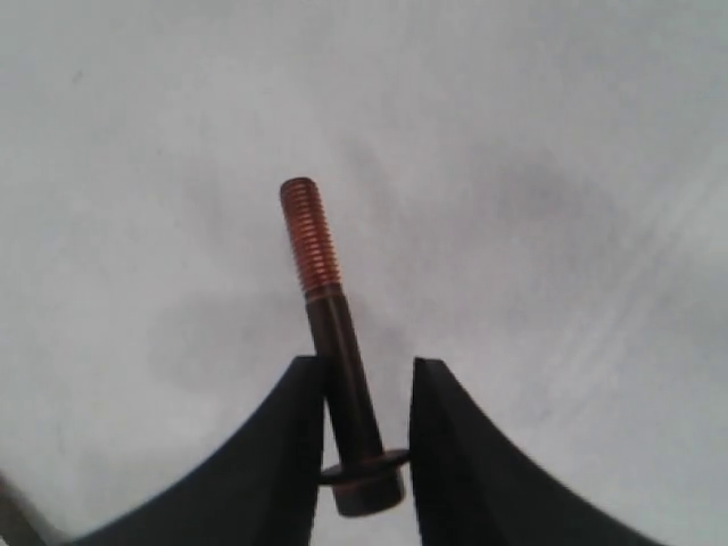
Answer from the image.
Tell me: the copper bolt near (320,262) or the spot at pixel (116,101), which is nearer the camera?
The copper bolt near (320,262)
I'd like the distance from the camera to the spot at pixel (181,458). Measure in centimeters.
Around 19.4 cm
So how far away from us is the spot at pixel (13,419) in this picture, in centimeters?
Around 21.1 cm
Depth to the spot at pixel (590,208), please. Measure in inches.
Around 6.0 in
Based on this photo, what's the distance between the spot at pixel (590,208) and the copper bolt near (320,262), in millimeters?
Around 79 mm
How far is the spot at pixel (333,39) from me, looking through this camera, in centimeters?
Around 16.7 cm
